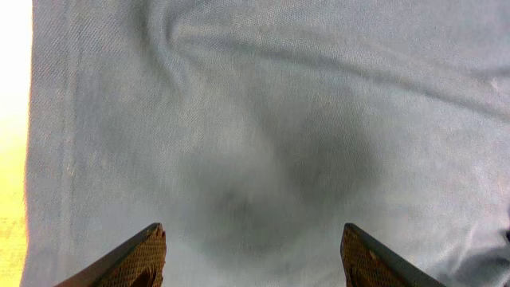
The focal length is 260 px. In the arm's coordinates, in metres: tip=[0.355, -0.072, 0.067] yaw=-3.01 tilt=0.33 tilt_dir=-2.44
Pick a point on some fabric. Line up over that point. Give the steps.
Fabric: at (252, 123)
Going straight down, the gripper lands at: (220, 164)
Gap right in the image ≈ 0.021 m
Gap up in the image ≈ 0.026 m
Image right, in the arm's axes = (cos(yaw), sin(yaw)) = (cos(-3.01), sin(-3.01)) = (-0.991, -0.131)
Image up, in the arm's axes = (-sin(yaw), cos(yaw)) = (0.131, -0.991)
Move = gap right × image right + gap up × image up = 0.021 × (-0.991, -0.131) + 0.026 × (0.131, -0.991) = (-0.017, -0.029) m
New position = tip + move = (0.355, -0.072) + (-0.017, -0.029) = (0.338, -0.101) m
Distance to move = √((-0.017)² + (-0.029)²) = 0.034 m
Lined up already (within 0.02 m)? 0.034 ≥ 0.02, so no
